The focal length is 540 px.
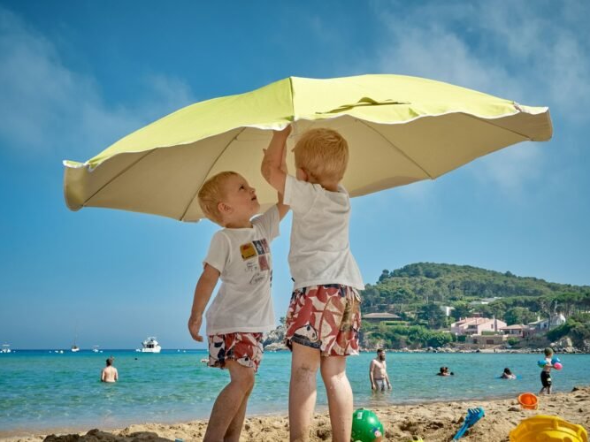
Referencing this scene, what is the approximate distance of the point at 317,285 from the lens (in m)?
2.79

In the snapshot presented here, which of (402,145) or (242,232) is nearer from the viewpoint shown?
(242,232)

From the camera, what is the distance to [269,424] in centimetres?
622

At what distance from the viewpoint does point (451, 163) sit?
13.7ft

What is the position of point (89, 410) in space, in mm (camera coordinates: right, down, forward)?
(-4862, 4494, 12732)

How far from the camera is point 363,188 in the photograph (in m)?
4.43

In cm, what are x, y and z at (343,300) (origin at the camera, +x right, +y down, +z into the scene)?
(25, 41, 281)

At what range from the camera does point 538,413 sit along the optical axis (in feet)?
23.2

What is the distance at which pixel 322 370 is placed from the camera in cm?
282

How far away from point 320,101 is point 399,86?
2.41ft

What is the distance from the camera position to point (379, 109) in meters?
2.64

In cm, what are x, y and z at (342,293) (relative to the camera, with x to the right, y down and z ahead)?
(25, 38, 281)

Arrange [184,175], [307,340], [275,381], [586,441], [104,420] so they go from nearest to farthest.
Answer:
[307,340] → [586,441] → [184,175] → [104,420] → [275,381]

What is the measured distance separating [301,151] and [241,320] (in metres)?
1.04

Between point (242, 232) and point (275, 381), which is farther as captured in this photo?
point (275, 381)

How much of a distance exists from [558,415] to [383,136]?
4.67m

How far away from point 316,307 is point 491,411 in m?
5.06

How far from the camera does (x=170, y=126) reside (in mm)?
3120

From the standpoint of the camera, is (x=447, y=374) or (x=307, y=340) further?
(x=447, y=374)

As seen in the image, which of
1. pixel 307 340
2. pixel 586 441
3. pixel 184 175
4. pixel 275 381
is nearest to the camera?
pixel 307 340

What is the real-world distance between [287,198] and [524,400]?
5.13 m

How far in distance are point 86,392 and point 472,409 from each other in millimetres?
16059

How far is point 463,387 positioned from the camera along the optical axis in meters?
19.4
